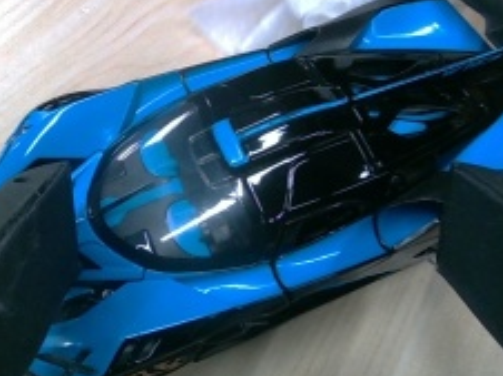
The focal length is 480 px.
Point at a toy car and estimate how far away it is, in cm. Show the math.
Pixel: (259, 161)
Edge pixels: (232, 59), (339, 294)
Size in pixels = √((339 − 232)² + (294 − 59)²) = 258 px
Actual size ≈ 5.3 cm
Distance from the camera = focal length × actual size / size in pixels = 480 × 5.3 / 258 = 9.9 cm
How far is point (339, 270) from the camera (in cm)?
8.8
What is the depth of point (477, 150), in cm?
9.6
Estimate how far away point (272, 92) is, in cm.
9.8
